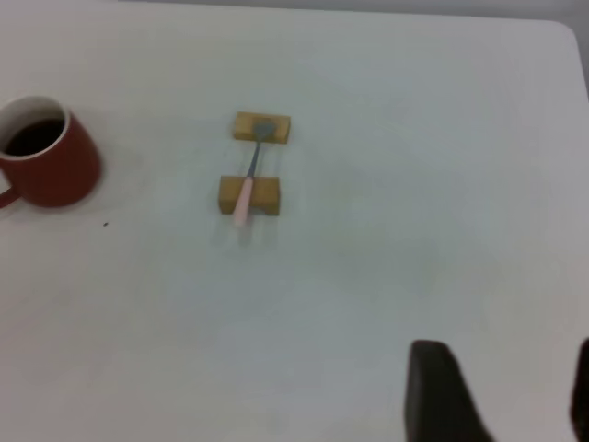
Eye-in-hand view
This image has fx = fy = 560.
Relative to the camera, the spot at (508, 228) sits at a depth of 58 cm.
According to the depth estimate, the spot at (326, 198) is 59 cm from the camera.
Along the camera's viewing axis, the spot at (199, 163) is 62 cm out.
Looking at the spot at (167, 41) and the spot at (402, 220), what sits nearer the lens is the spot at (402, 220).
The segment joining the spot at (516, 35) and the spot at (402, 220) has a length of 32 cm.
